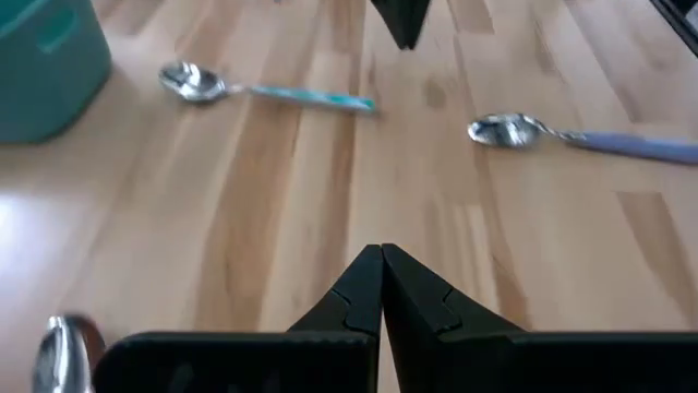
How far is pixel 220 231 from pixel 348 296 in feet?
0.568

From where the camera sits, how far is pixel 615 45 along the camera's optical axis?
0.341 metres

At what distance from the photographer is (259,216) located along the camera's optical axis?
22.9cm

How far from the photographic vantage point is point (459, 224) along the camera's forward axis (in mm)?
226

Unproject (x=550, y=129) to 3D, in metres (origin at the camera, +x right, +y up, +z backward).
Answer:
(0.151, 0.053, -0.266)

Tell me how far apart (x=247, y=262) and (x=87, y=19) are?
0.237 meters

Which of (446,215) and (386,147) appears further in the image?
(386,147)

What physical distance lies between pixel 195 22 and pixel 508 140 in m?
0.326

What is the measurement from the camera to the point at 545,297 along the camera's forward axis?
0.199 m

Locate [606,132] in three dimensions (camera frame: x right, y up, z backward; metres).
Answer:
(0.199, 0.052, -0.273)

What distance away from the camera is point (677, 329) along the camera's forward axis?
0.189 meters

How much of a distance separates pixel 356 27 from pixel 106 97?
0.237m

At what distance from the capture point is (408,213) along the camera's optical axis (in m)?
0.231

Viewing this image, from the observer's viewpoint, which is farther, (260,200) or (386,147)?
(386,147)

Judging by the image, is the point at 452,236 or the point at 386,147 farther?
the point at 386,147

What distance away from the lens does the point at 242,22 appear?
0.362 m

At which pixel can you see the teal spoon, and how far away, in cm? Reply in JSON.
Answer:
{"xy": [262, 93], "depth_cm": 29.2}

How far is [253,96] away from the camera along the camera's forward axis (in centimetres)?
29.6
